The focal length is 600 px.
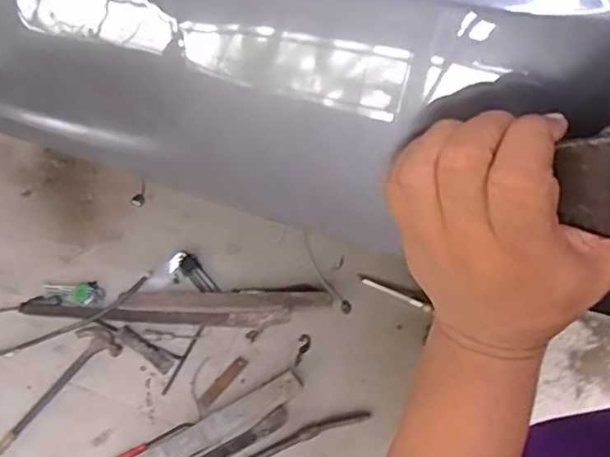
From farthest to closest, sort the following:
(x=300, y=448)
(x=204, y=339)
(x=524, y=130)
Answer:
(x=204, y=339) → (x=300, y=448) → (x=524, y=130)

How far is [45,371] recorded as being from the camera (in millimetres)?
1409

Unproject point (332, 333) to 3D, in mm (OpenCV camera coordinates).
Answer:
(64, 255, 1448)

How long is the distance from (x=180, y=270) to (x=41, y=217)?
0.438m

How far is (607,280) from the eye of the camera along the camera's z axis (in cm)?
29.0

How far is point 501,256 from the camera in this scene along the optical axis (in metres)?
0.270

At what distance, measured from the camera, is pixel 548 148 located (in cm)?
25.3

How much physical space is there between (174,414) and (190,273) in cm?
36.8

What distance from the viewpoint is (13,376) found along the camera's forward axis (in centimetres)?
141.7

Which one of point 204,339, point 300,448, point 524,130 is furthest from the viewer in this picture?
point 204,339

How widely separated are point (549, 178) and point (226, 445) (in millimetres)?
1190

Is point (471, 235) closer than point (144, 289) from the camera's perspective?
Yes

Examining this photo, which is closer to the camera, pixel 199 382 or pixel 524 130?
pixel 524 130

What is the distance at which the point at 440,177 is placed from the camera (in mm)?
275

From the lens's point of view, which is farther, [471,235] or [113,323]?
[113,323]

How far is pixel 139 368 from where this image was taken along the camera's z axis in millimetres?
1425

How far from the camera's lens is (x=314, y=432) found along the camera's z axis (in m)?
1.330

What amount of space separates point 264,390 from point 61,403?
0.478 metres

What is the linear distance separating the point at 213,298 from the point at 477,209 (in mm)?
1311

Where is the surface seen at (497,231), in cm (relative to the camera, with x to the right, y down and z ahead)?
(8.3, 0.2, 26.7)

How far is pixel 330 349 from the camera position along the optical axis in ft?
4.675

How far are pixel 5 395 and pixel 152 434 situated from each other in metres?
0.380

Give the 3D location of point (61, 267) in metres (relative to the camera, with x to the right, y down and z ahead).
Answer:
(-0.657, 0.104, 1.590)
